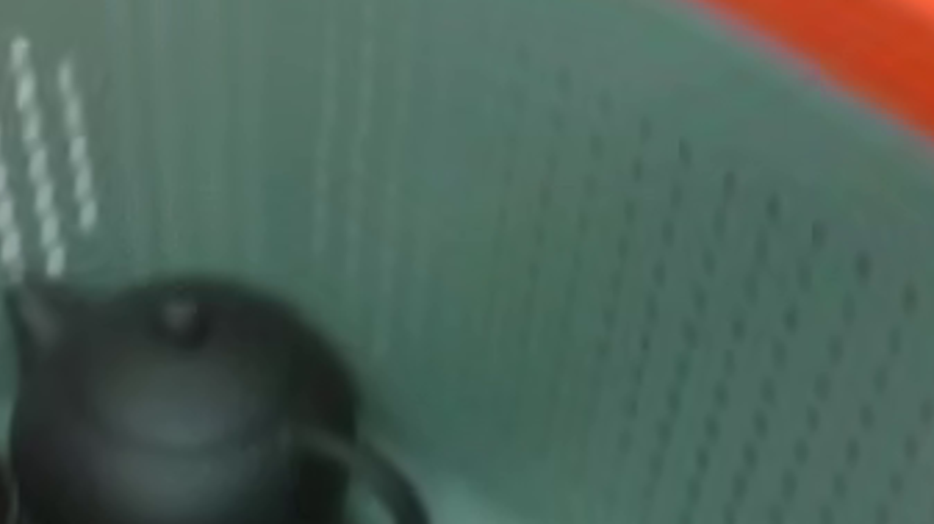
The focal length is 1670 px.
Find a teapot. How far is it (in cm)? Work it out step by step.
Pixel: (184, 450)
Endpoints: (11, 435), (349, 429)
Apparent size = √((349 − 11)² + (435 − 429)²) = 338 px
Real size ≈ 7.8 cm
Depth = focal length × real size ÷ apparent size = 1670 × 7.8 ÷ 338 = 38.5 cm
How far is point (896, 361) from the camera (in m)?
0.310
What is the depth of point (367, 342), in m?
0.431
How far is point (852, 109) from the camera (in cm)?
29.0
